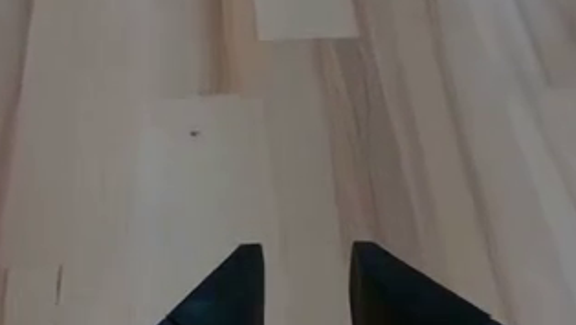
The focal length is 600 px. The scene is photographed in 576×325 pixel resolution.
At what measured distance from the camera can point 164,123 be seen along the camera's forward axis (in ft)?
0.714

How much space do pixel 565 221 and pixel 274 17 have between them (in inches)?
5.32

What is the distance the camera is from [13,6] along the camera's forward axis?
24.1cm

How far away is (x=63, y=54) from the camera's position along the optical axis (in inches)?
9.07

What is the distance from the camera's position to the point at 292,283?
190 millimetres

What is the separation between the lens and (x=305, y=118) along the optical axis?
22.4 cm

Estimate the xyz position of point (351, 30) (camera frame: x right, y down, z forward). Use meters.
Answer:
(0.026, -0.054, 0.248)

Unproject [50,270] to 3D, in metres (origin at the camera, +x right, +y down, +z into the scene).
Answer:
(-0.076, 0.035, 0.185)

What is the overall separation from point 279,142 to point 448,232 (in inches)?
2.61

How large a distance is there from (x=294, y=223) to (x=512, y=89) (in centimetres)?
10.6

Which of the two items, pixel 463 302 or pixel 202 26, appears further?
pixel 202 26

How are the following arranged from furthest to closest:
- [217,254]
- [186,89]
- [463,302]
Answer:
[186,89], [217,254], [463,302]

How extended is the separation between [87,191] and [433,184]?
0.121 meters

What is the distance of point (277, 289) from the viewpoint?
0.189m

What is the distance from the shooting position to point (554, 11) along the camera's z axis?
26.3 centimetres

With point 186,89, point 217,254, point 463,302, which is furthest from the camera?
point 186,89

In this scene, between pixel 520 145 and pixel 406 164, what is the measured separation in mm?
44

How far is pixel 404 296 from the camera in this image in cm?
8.3

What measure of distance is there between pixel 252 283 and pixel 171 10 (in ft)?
0.603

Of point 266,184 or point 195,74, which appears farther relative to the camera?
point 195,74

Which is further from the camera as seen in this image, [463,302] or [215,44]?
[215,44]

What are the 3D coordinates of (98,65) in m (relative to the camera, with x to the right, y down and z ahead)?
(-0.074, -0.038, 0.229)

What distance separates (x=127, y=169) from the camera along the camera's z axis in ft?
0.677
